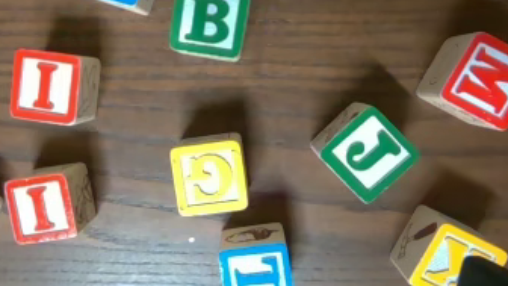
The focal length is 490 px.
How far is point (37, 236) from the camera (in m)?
0.222
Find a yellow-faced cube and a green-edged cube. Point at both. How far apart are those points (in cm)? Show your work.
Yellow-faced cube: at (206, 158), depth ≈ 20.9 cm
Green-edged cube: at (210, 18), depth ≈ 20.2 cm
Difference across the image ≈ 5.7 cm
Depth difference = 20.9 - 20.2 = 0.7 cm
Total distance = sqrt(difference across the image^2 + depth difference^2) = sqrt(5.7^2 + 0.7^2) = 5.7 cm
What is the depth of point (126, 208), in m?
0.247
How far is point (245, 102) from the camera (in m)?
0.234
